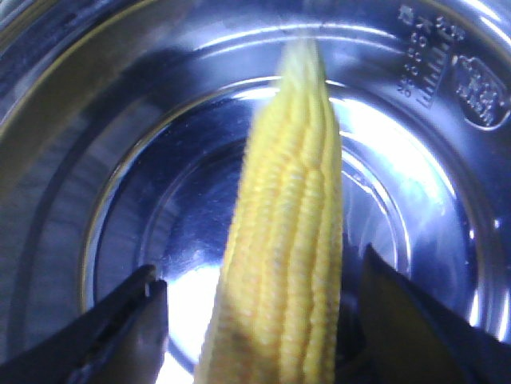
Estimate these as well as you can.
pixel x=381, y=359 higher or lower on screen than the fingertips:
lower
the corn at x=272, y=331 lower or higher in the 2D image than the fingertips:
lower
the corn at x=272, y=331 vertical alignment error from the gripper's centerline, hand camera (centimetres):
0.6 down
